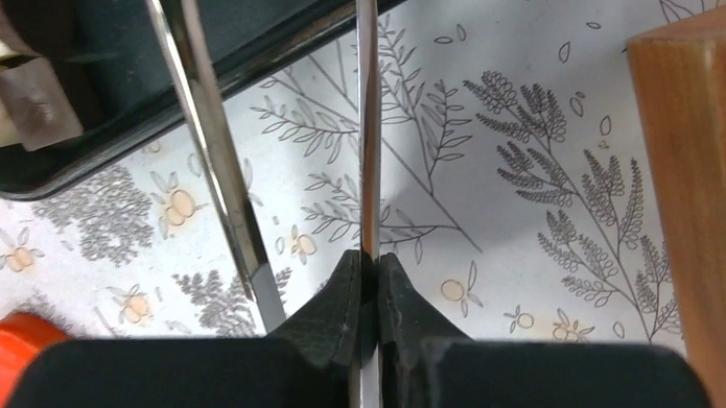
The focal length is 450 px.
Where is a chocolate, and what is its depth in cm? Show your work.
Position in the image: (48, 97)
Edge pixels: (10, 117), (88, 81)
Size in pixels = √((88 - 10)² + (117 - 81)²) = 86 px
Physical size ≈ 2.9 cm
Distance = focal length · physical size / size in pixels = 450 · 2.9 / 86 = 15.2 cm
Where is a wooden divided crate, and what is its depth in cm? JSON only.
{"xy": [722, 65], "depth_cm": 7.9}
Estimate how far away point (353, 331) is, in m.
0.084
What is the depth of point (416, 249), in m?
0.159
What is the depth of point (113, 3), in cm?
15.2
